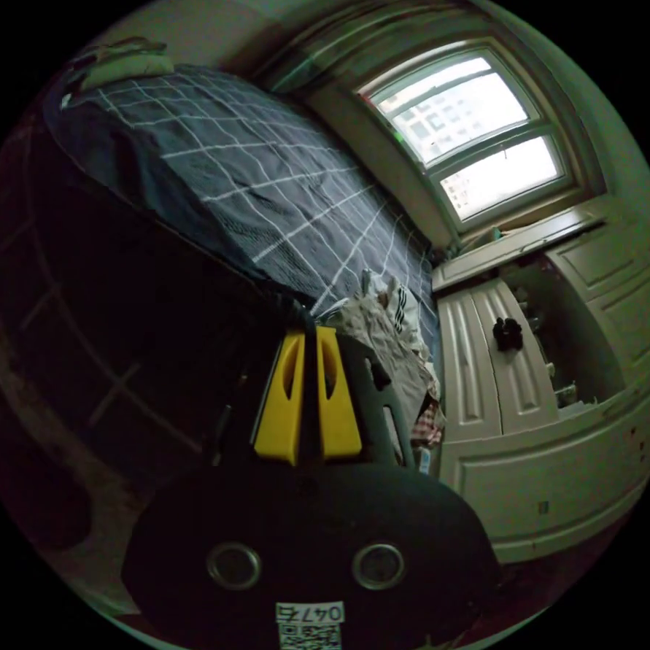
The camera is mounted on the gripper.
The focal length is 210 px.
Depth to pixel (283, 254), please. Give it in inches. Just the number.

27

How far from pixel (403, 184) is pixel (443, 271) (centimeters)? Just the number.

103

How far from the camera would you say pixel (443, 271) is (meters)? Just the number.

1.89

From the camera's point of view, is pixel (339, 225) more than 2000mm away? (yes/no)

No.

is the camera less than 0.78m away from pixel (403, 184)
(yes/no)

No.

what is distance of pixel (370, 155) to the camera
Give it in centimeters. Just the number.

174

